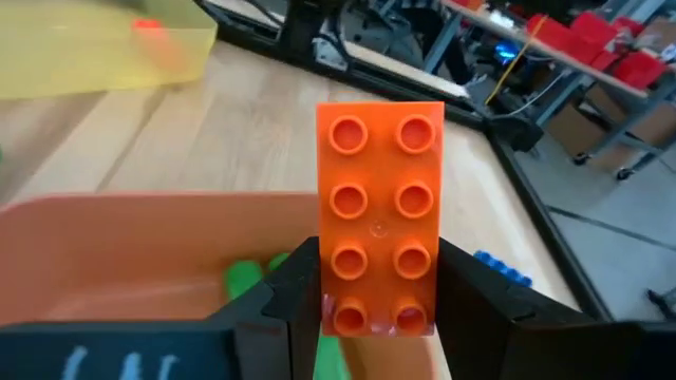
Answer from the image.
> Compute the depth of pixel (267, 255) in camera coordinates.
around 9.9 inches
> Compute the depth of pixel (212, 30) in camera coordinates.
around 14.1 inches
> what is distance of pixel (518, 176) to the camera
around 20.4 inches
